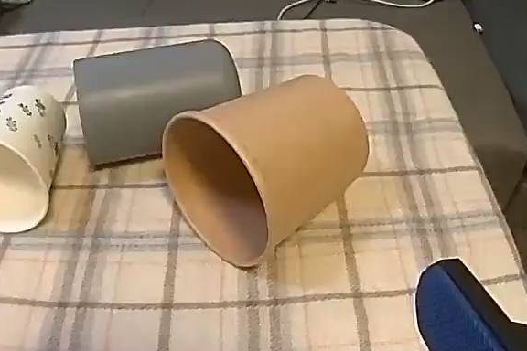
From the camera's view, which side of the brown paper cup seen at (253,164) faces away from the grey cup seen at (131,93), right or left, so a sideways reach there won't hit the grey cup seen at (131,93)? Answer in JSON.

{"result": "right"}

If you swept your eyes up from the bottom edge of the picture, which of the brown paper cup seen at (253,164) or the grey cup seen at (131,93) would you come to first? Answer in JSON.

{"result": "the brown paper cup"}

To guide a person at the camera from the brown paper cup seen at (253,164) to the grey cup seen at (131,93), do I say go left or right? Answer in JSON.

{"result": "left"}

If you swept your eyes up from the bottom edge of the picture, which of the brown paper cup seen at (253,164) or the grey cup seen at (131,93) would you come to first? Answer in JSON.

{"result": "the brown paper cup"}

